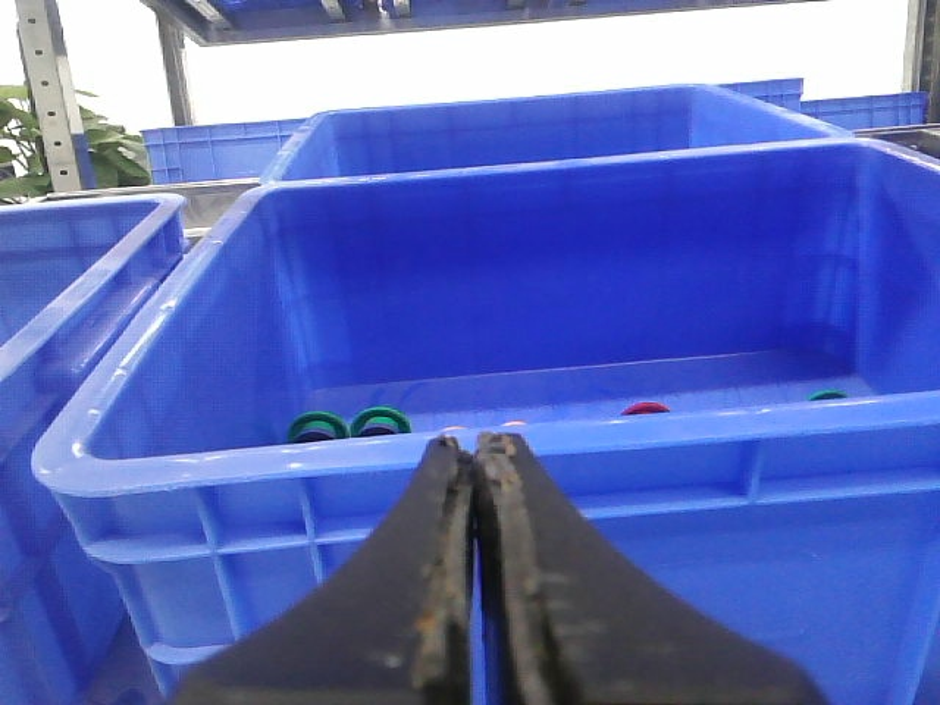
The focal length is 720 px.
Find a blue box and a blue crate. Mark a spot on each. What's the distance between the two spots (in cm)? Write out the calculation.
Blue box: pixel (723, 282), depth: about 53.0 cm
Blue crate: pixel (416, 138), depth: about 79.7 cm
Offset across the image: about 30.1 cm
Depth offset = 79.7 - 53.0 = 26.7 cm
Total distance = sqrt(offset across the image^2 + depth offset^2) = sqrt(30.1^2 + 26.7^2) = 40.2 cm
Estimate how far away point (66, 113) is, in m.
1.28
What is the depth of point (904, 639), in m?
0.26
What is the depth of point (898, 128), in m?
1.20
